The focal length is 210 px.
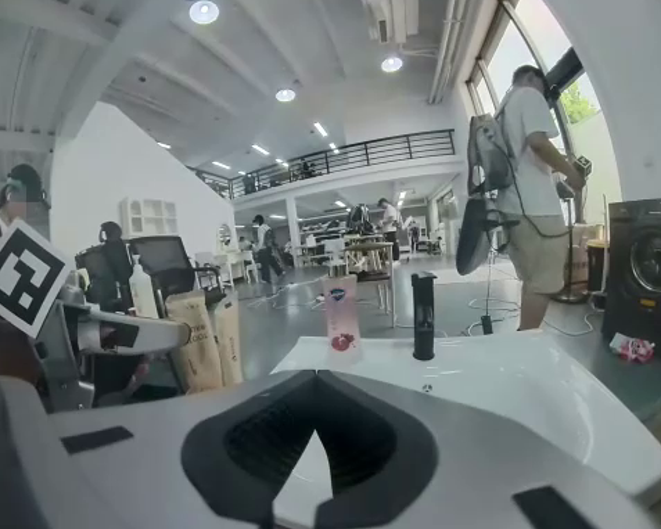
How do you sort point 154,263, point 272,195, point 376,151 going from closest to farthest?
1. point 154,263
2. point 376,151
3. point 272,195

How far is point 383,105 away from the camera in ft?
15.27

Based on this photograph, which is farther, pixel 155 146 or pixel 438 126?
pixel 438 126

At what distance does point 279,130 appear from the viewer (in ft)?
18.30

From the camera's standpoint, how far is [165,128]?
4451 millimetres

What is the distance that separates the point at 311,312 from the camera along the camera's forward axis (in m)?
2.17

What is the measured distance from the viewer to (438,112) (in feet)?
14.03

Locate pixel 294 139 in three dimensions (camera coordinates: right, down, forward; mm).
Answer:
(-1073, -3840, 5809)

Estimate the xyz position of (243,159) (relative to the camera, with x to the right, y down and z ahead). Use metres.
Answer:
(-2.875, -3.500, 6.238)

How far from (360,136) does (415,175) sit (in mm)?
1751

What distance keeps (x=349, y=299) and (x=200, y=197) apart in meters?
4.78

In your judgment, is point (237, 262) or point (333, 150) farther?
point (333, 150)

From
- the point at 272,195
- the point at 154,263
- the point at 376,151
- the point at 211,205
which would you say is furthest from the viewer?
the point at 272,195

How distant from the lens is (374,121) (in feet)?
15.85

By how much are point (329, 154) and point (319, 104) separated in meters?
1.45

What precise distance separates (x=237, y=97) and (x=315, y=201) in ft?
11.98

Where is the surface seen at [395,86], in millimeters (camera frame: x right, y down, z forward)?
(1711, -4583, 4363)

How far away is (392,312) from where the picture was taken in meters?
1.57

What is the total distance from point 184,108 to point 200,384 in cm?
705.9

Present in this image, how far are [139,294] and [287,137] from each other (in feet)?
21.44

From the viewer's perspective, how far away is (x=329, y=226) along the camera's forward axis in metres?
5.82

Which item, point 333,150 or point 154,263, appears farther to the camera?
point 333,150

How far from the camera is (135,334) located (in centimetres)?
12.6
